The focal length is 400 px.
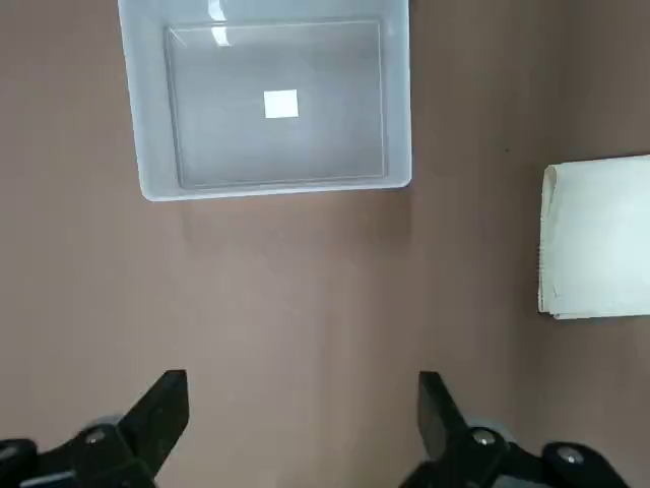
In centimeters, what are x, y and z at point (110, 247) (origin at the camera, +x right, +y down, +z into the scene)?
(-31.6, -0.3, 57.1)

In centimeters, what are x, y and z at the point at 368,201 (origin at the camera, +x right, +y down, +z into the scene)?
(6.0, -6.9, 57.4)

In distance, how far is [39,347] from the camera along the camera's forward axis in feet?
1.937

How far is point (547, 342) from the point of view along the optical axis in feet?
2.017

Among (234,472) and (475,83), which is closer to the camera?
(475,83)

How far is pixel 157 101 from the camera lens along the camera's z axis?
514 millimetres

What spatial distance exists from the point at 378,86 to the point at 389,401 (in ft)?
1.554

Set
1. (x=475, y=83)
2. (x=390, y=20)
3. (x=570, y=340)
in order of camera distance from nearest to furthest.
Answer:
1. (x=390, y=20)
2. (x=475, y=83)
3. (x=570, y=340)

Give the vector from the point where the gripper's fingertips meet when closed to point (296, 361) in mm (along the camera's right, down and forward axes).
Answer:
(-39, 121, 451)

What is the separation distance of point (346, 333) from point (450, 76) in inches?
15.79

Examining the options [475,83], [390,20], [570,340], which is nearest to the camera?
[390,20]

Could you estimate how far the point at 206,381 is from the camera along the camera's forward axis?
607 millimetres

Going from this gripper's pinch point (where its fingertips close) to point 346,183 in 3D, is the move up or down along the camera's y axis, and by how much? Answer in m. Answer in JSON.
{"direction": "up", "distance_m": 0.139}

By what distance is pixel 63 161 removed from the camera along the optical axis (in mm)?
550

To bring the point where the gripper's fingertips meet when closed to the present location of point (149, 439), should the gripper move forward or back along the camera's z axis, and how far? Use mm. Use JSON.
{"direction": "back", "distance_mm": 44}

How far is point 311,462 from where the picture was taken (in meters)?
0.633

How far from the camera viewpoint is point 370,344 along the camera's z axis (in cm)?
60.6

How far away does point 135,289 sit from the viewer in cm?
58.2

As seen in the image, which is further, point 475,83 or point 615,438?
point 615,438

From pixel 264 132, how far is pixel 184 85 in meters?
0.126

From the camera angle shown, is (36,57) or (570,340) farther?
(570,340)

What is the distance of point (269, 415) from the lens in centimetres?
61.9

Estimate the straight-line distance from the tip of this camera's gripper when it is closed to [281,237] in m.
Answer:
0.431

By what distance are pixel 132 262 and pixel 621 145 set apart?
2.414ft

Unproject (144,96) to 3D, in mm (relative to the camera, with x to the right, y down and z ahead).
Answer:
(-224, -189, 482)

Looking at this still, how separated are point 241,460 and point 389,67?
631mm

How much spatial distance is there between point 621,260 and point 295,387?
0.526 meters
